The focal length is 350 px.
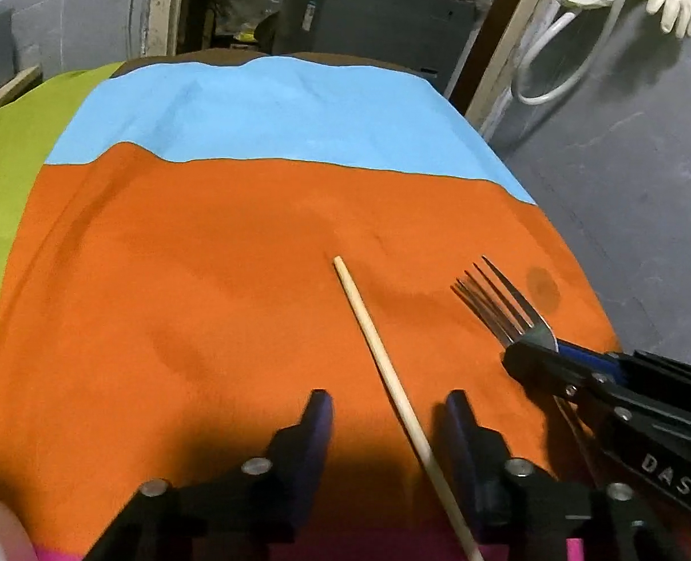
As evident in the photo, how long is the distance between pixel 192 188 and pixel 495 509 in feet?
0.604

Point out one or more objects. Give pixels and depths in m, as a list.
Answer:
- cloth (183, 267): 0.139 m
- chopstick (384, 359): 0.131 m

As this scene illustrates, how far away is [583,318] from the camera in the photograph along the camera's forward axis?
0.178m

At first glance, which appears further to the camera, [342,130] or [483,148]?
[483,148]

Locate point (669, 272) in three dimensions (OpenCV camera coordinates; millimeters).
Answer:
(589, -31, 440)

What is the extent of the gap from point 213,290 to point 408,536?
117mm

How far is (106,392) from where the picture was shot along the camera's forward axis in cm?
10.0

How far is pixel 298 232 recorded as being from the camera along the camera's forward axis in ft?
0.546

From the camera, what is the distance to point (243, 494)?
0.221ft

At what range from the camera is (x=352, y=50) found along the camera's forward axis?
2.797ft

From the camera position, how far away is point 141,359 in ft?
0.365

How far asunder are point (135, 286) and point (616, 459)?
193 millimetres

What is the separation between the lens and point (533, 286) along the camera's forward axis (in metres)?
0.184

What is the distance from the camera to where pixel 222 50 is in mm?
310

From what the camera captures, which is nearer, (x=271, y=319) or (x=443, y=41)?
(x=271, y=319)

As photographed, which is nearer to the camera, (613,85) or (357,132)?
(357,132)

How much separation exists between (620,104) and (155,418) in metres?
0.835

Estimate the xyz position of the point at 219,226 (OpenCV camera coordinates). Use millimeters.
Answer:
(-59, -26, 157)
